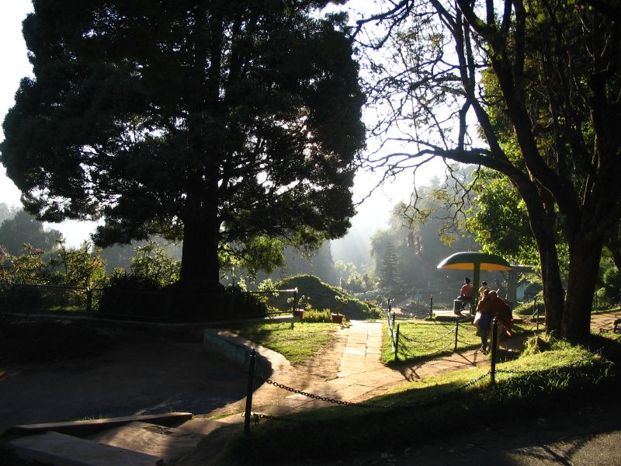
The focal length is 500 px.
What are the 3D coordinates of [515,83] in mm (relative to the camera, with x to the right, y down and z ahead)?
(3900, -2849, 9531)

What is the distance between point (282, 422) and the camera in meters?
5.52

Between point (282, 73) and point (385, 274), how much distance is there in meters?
57.5

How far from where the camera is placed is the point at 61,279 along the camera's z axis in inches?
755

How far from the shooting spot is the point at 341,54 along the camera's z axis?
37.7ft

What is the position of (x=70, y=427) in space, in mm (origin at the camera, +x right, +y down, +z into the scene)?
(-2696, 2182, 5609)

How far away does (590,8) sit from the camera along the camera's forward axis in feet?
29.3

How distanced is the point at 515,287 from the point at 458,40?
3634 centimetres

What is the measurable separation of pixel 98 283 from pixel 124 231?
4.69 metres

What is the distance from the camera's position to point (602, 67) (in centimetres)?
844

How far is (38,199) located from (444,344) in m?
11.9

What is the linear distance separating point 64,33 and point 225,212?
19.1 ft

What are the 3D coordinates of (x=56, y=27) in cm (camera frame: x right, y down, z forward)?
(-633, -512, 1245)

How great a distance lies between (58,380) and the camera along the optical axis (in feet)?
30.9

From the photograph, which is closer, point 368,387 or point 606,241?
point 368,387

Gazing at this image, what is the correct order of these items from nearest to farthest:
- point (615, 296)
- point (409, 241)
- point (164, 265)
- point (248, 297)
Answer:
point (248, 297), point (164, 265), point (615, 296), point (409, 241)

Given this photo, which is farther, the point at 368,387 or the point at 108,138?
the point at 108,138

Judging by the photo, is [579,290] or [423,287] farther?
[423,287]

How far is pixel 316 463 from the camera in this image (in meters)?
4.88

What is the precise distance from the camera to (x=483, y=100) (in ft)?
39.0

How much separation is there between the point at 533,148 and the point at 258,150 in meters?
6.74

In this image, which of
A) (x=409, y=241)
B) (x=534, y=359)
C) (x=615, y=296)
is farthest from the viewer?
(x=409, y=241)

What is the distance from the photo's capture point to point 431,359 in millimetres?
10484
